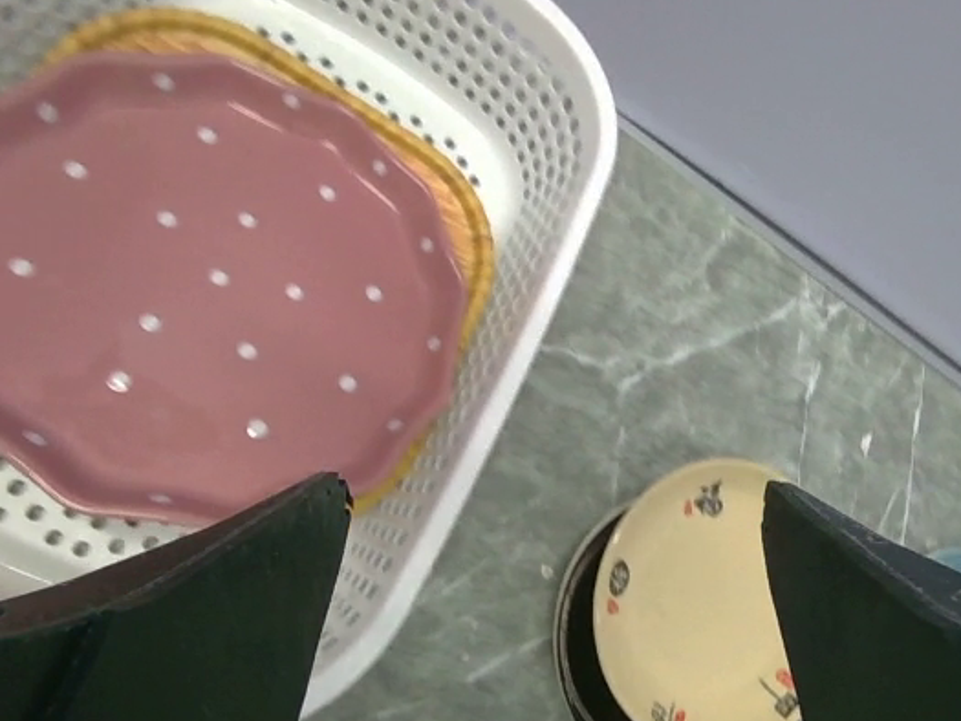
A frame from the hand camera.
Operator: When the pink polka-dot plate at (233, 295) is moved to the woven orange-brown plate at (152, 30), is the motion up or down in the image?
[A] up
[B] down
Robot: A
Operator: which way do i move the gripper sideways to get away from the woven orange-brown plate at (152, 30)?
[A] left
[B] right
Robot: B
Operator: In the photo, does the small tan plate at (685, 619) lie right or left of the pink polka-dot plate at (233, 295)?
[A] right
[B] left
Robot: A
Operator: i'm wondering: would 0.3 m forward take the fingertips past the pink polka-dot plate at (233, 295)?
[A] Yes
[B] No
Robot: A
Operator: Moving forward 0.2 m, would the gripper's fingertips go farther than the small tan plate at (685, 619)?
[A] Yes
[B] No
Robot: A
